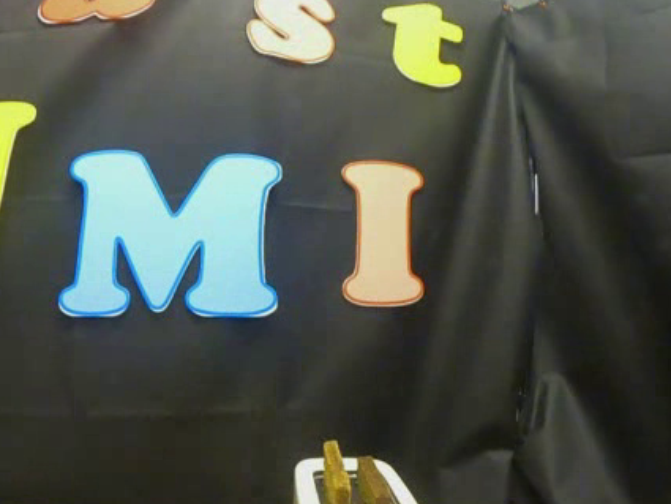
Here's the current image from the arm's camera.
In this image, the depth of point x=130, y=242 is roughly 814 millimeters.
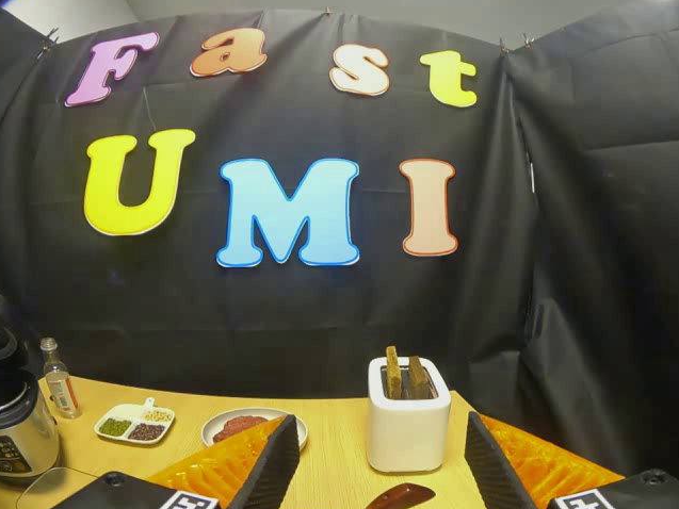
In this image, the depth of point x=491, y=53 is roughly 1066 millimeters.
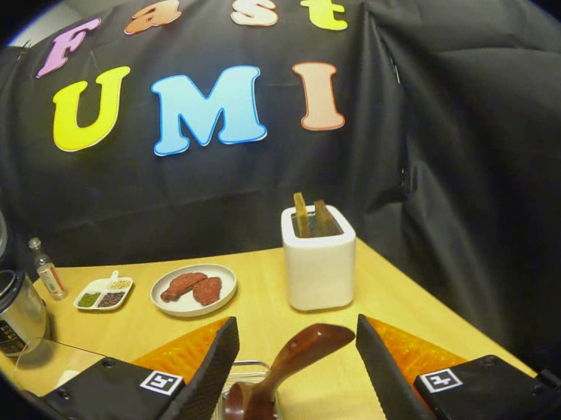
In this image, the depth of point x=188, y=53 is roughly 640 millimeters.
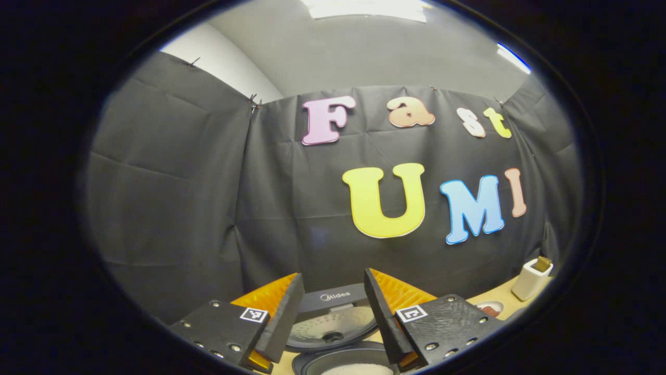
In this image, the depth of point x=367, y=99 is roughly 878 millimeters.
